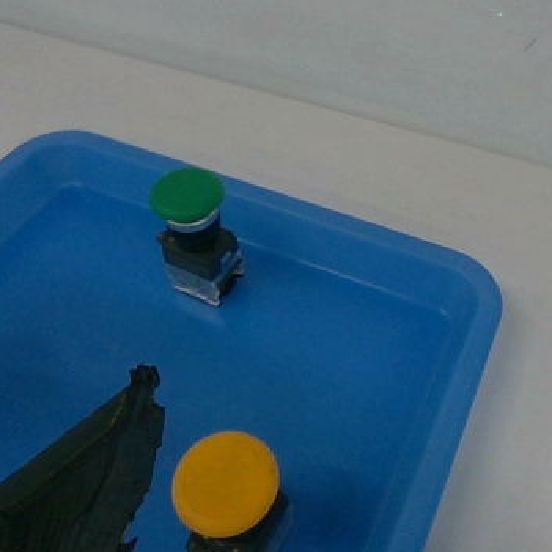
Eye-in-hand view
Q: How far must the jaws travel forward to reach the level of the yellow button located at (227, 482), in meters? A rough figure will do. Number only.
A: 0.08
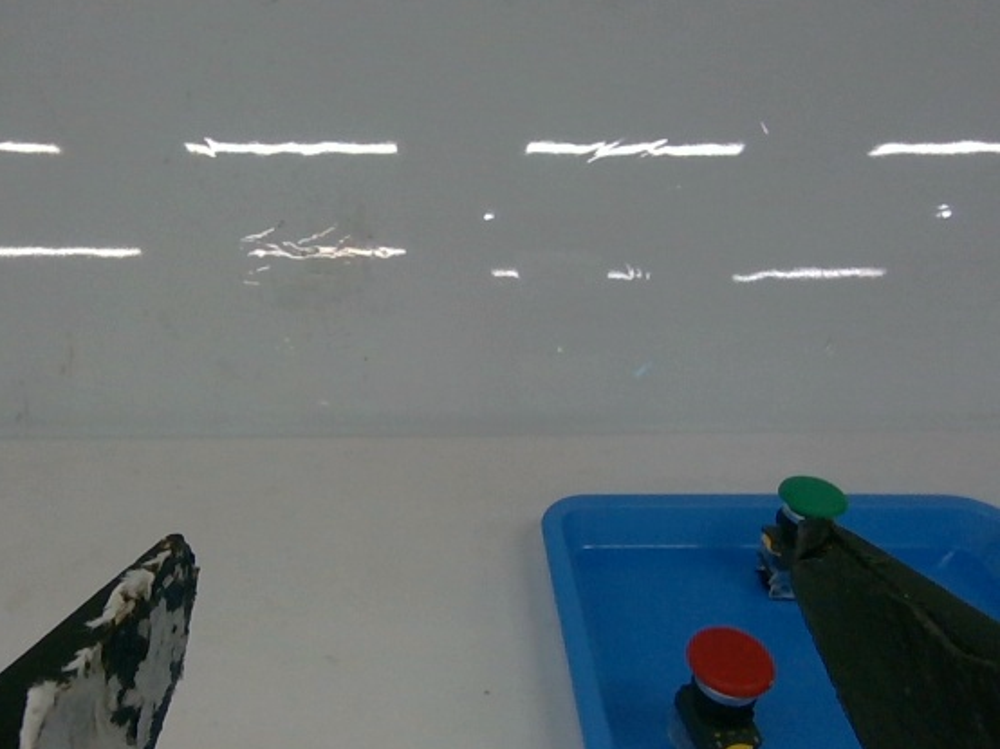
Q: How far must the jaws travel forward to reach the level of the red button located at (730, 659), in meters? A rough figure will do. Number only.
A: 0.15
